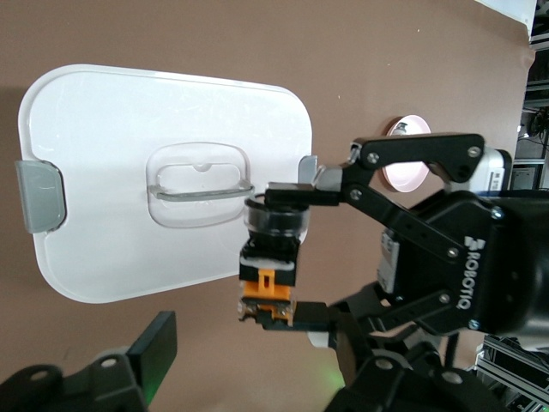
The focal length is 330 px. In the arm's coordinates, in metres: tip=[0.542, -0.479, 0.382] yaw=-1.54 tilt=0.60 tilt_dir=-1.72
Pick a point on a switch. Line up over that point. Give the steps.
Switch: at (270, 257)
Going straight down, the gripper lands at: (240, 321)
Error right in the image ≈ 0.008 m
Error up in the image ≈ 0.040 m
Image right, in the arm's axes = (cos(yaw), sin(yaw)) = (cos(-1.54), sin(-1.54)) = (0.031, -1.000)
Image up, in the arm's axes = (-sin(yaw), cos(yaw)) = (1.000, 0.031)
Move = error right * image right + error up * image up = 0.008 * (0.031, -1.000) + 0.040 * (1.000, 0.031) = (0.040, -0.007) m
Goal = tip + move = (0.542, -0.479) + (0.040, -0.007) = (0.582, -0.486) m
Distance to move = sqrt(0.040^2 + (-0.007)^2) = 0.041 m
Lined up before moving (within 0.02 m)? 0.041 >= 0.02, so no
